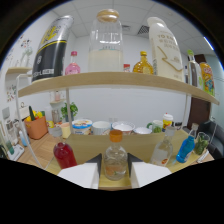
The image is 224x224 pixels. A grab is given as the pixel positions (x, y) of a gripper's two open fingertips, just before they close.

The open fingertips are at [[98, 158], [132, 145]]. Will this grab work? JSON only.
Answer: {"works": true}

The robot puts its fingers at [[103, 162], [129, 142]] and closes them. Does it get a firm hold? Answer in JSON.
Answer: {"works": true}

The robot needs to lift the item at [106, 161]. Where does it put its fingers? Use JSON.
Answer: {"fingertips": [[98, 151], [131, 152]]}

